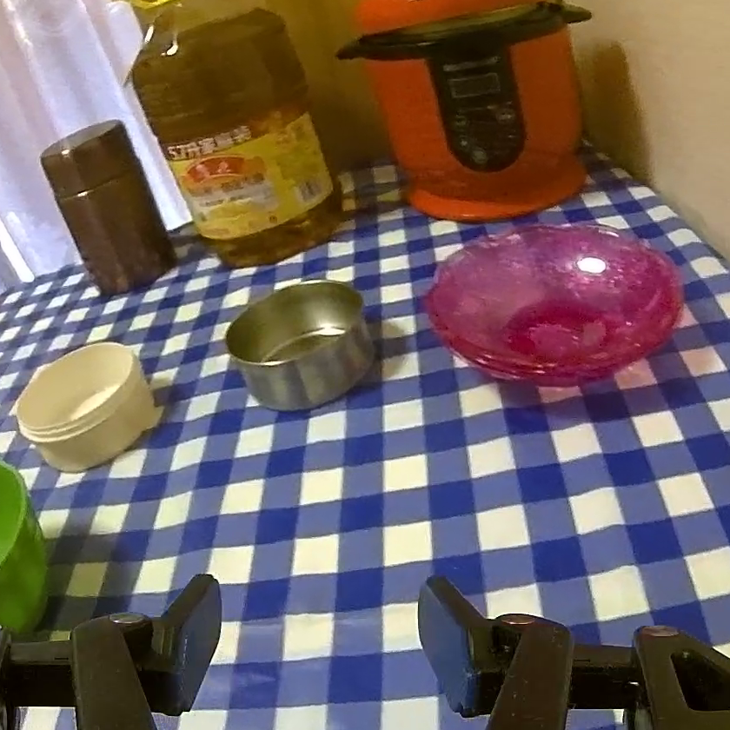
Q1. gripper aperture needed for the steel bowl at pixel [308, 368]?
a: 98 mm
b: 48 mm
A1. a: 98 mm

Q2. Determine whether the pink bowl at pixel [554, 305] or the oil bottle at pixel [216, 74] is closer to the camera.
a: the pink bowl
b: the oil bottle
A2. a: the pink bowl

Q3. How far are the oil bottle at pixel [216, 74] and the red pressure cooker at pixel [462, 47] from each other?
a: 493 mm
b: 2195 mm
c: 1040 mm
d: 234 mm
A3. d: 234 mm

